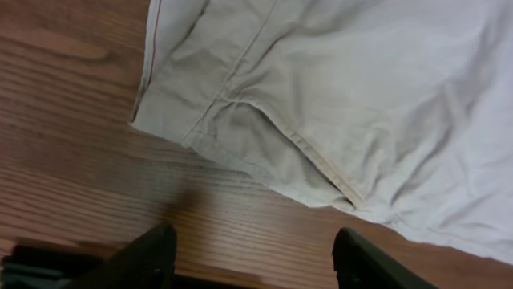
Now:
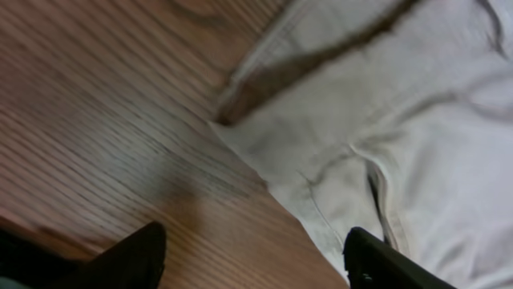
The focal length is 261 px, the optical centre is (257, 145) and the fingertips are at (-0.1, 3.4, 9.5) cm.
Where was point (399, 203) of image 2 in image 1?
[295, 125]
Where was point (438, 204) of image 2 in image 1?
[331, 114]
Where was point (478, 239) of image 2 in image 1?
[391, 129]
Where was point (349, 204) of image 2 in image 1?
[247, 140]
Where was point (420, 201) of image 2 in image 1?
[310, 118]
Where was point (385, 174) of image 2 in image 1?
[260, 108]
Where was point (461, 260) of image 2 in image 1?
[381, 151]
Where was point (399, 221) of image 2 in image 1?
[302, 138]
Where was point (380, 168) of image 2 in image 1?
[253, 105]
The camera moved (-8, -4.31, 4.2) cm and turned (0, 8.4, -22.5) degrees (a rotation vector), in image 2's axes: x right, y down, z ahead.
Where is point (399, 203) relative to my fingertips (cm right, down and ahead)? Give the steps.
In image 1: (295, 125)
Lens distortion: small
Corrected for the turn = (295, 125) rotated by (0, -8.4, 22.5) degrees = (262, 134)
Shift in x = 262 - 399 = -137 px
Pixels from centre = 262 - 257 = 5 px
Depth = (focal length * move right - pixels from centre * move ahead) / shift = (261 * (-8) - 5 * 4.2) / (-137) = (-2088 - 21) / (-137) = -2109 / (-137) = 15.4 cm
Right of the camera = (x - centre x) * depth / focal length = (399 - 257) * 15.4 / 261 = 8.4 cm
Down from the camera = (y - centre y) * depth / focal length = (203 - 145) * 15.4 / 261 = 3.4 cm
Offset = (right, down, depth) - fingertips = (8.4, 3.4, 15.4) - (-0.1, 3.4, 9.5) = (8.5, 0.0, 5.9) cm
Would the fingertips close on that exact spot? no
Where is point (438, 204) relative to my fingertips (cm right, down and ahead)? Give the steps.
In image 1: (331, 114)
Lens distortion: small
Corrected for the turn = (331, 114) rotated by (0, -8.4, 22.5) degrees = (298, 137)
Shift in x = 298 - 438 = -140 px
Pixels from centre = 298 - 257 = 41 px
Depth = (focal length * move right - pixels from centre * move ahead) / shift = (261 * (-8) - 41 * 4.2) / (-140) = (-2088 - 172.2) / (-140) = -2260.2 / (-140) = 16.1 cm
Right of the camera = (x - centre x) * depth / focal length = (438 - 257) * 16.1 / 261 = 11.2 cm
Down from the camera = (y - centre y) * depth / focal length = (204 - 145) * 16.1 / 261 = 3.6 cm
Offset = (right, down, depth) - fingertips = (11.2, 3.6, 16.1) - (-0.1, 3.4, 9.5) = (11.3, 0.2, 6.6) cm
Would the fingertips close on that exact spot? no
